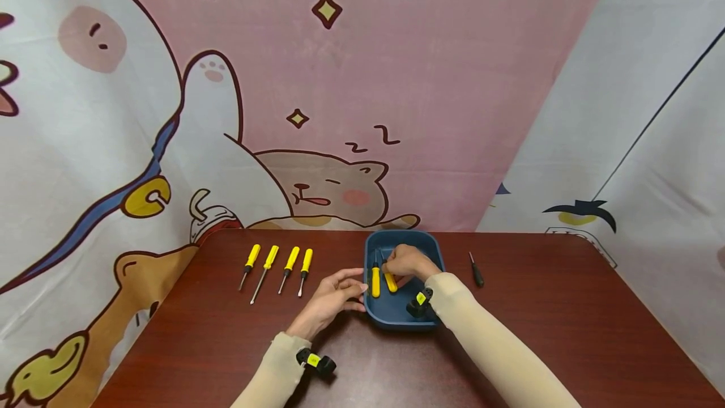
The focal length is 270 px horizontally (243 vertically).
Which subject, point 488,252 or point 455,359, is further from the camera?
point 488,252

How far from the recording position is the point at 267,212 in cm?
70.4

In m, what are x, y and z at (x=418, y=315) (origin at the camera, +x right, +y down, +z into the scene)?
(0.109, 0.209, 0.457)

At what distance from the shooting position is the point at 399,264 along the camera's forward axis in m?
0.514

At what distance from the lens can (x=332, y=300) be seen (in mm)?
457

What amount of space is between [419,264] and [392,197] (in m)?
0.203

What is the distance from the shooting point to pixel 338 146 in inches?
20.80

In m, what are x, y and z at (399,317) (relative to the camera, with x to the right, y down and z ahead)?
(0.087, 0.240, 0.514)

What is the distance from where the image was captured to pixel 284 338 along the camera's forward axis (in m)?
0.416

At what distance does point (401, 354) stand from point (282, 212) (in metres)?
0.444

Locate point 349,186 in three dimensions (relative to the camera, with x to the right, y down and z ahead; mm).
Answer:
(-11, -47, 609)

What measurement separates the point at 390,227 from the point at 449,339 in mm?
313

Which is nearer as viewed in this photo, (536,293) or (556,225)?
(536,293)

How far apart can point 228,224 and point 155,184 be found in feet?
0.850

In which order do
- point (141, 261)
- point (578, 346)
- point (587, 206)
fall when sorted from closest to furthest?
1. point (578, 346)
2. point (141, 261)
3. point (587, 206)

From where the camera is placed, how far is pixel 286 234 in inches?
28.87

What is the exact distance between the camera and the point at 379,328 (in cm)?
51.5

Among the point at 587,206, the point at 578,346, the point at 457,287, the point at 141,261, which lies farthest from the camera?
the point at 587,206

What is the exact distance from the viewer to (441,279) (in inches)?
17.15

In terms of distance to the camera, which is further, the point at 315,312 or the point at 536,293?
the point at 536,293

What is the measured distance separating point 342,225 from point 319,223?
62mm

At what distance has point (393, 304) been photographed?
0.548m

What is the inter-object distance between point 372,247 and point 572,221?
500mm
